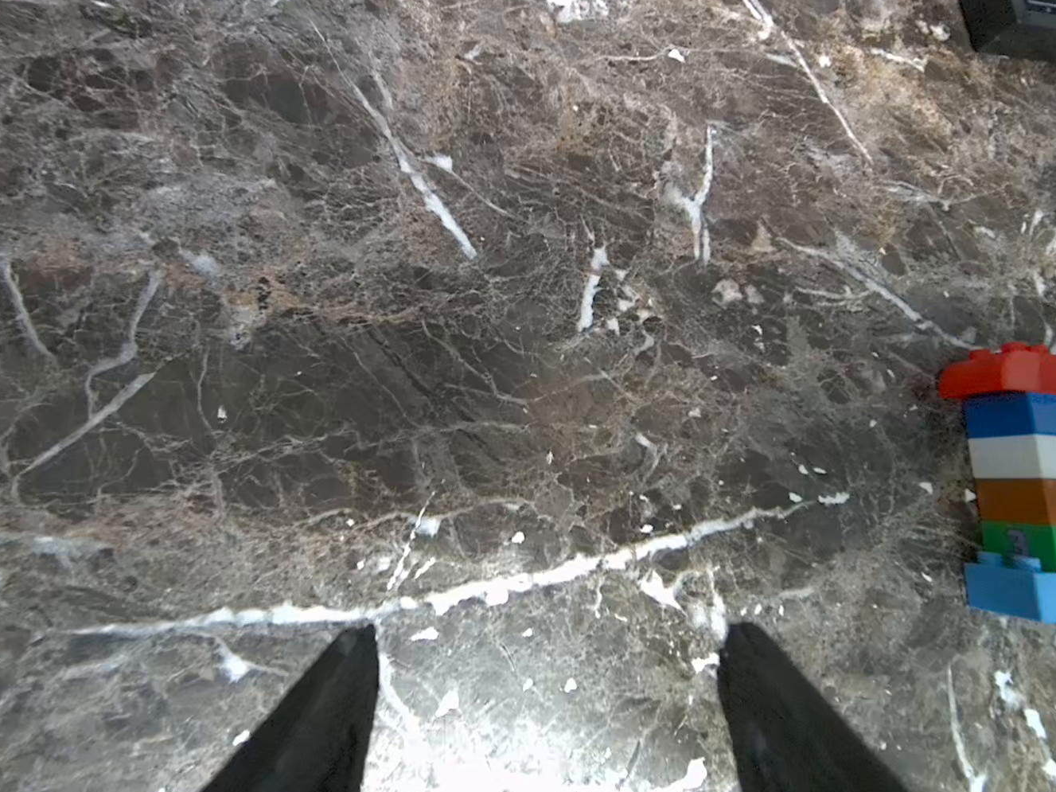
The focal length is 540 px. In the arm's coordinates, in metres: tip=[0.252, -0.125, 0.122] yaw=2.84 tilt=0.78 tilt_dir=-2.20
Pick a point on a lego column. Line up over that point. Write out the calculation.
Lego column: at (1045, 575)
Going straight down, the gripper lands at: (451, 571)
Gap right in the image ≈ 0.255 m
Gap up in the image ≈ -0.008 m
Image right, in the arm's axes = (cos(yaw), sin(yaw)) = (cos(2.84), sin(2.84)) = (-0.955, 0.297)
Image up, in the arm's axes = (-sin(yaw), cos(yaw)) = (-0.297, -0.955)
Move = gap right · image right + gap up · image up = 0.255 · (-0.955, 0.297) + (-0.008) · (-0.297, -0.955) = (-0.241, 0.083) m
Target = tip + move = (0.252, -0.125) + (-0.241, 0.083) = (0.011, -0.042) m
Length of the move = √((-0.241)² + 0.083²) = 0.255 m
Lined up to begin with (within 0.02 m)? 0.255 ≥ 0.02, so no
